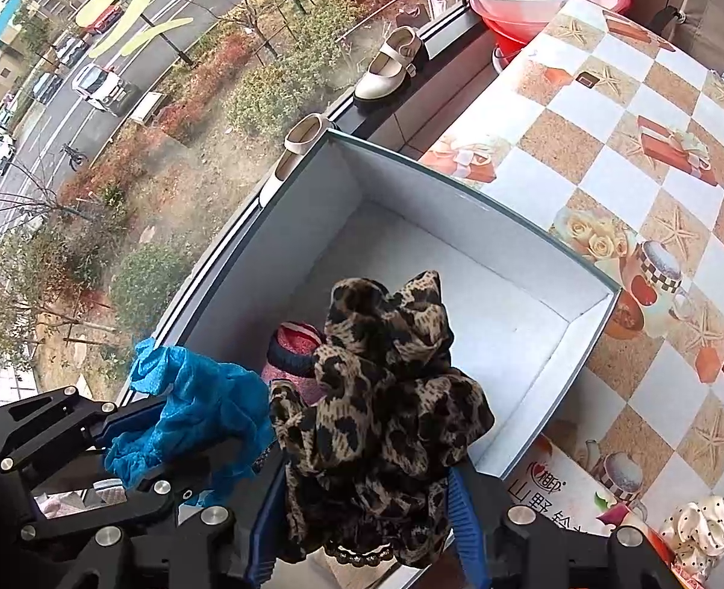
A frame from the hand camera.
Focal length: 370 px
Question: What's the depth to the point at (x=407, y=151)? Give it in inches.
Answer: I'd say 37.8 inches.

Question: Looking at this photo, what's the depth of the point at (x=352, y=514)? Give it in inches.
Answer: Roughly 3.5 inches.

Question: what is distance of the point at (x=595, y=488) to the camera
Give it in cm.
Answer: 16.3 centimetres.

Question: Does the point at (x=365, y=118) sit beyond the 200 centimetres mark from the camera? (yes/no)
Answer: no

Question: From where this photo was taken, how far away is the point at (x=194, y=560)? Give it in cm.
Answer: About 5.4 centimetres.

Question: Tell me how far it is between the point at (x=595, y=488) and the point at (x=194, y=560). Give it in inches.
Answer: About 8.3 inches, straight-line.

